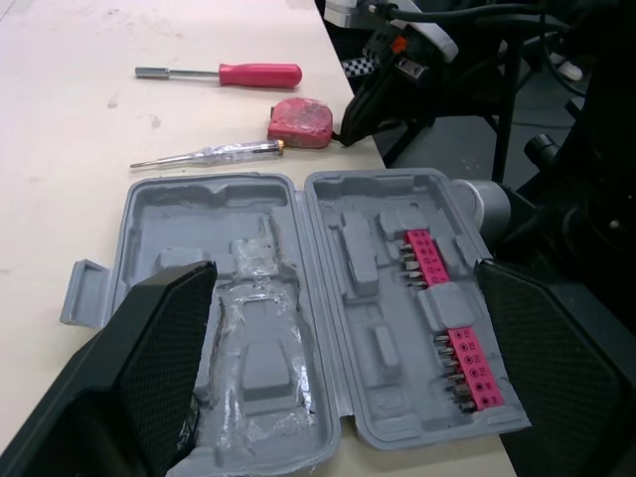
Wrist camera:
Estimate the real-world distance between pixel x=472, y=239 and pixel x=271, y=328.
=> 15.9 centimeters.
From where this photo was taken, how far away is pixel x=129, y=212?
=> 26.8 centimeters.
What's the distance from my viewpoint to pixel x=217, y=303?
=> 24.2 centimeters.
